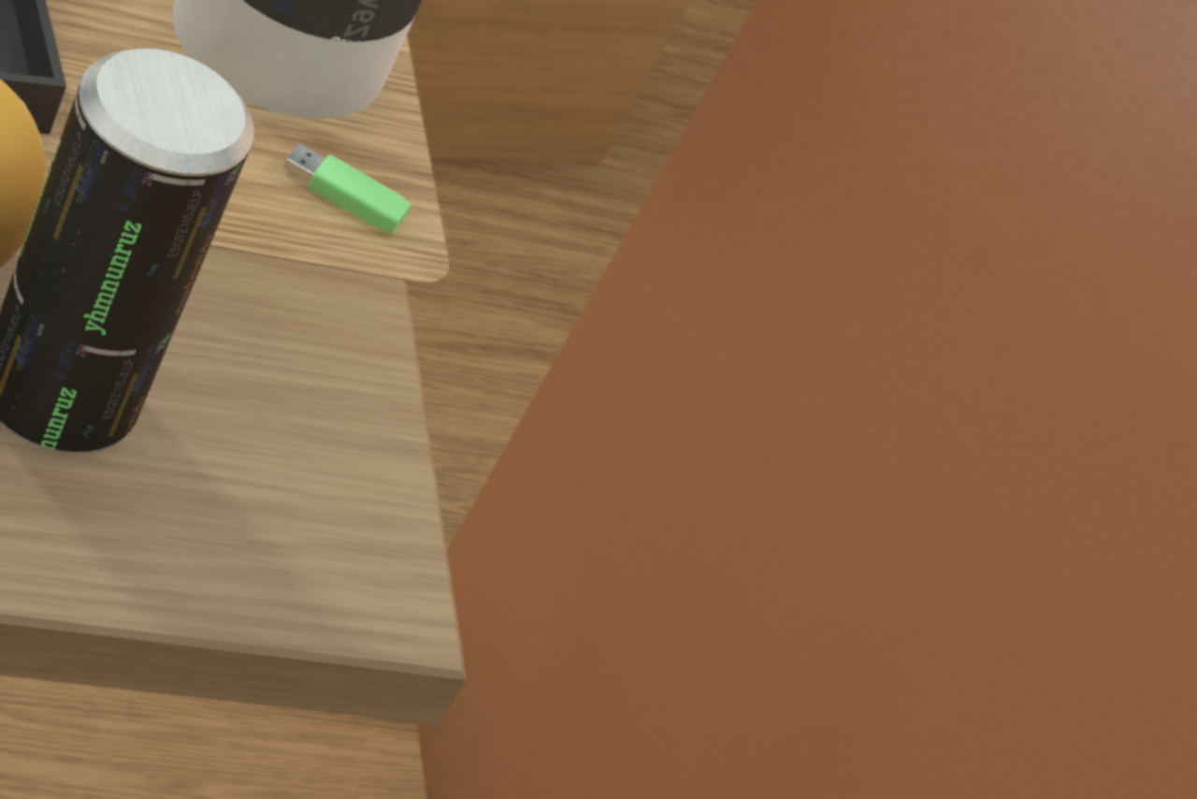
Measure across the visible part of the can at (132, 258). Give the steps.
Actual size ≈ 5.2 cm
Edges: (31, 222), (193, 281)
Apparent size = sqrt((193 - 31)^2 + (281 - 222)^2) = 172 px
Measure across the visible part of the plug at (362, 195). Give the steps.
Actual size ≈ 4.9 cm
Edges: (290, 154), (402, 219)
Apparent size = sqrt((402 - 290)^2 + (219 - 154)^2) = 129 px
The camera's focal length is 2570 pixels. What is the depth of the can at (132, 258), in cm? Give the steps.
Distance = focal length * actual size / apparent size = 2570 * 5.2 / 172 = 77.7 cm
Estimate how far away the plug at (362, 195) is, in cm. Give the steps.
Distance = focal length * actual size / apparent size = 2570 * 4.9 / 129 = 97.6 cm
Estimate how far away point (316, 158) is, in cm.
96.7
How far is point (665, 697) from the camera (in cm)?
147.9
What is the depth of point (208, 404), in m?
0.87
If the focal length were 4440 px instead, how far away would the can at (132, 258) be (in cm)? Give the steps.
Distance = focal length * actual size / apparent size = 4440 * 5.2 / 172 = 134.2 cm
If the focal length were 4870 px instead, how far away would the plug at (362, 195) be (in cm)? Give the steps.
Distance = focal length * actual size / apparent size = 4870 * 4.9 / 129 = 185.0 cm
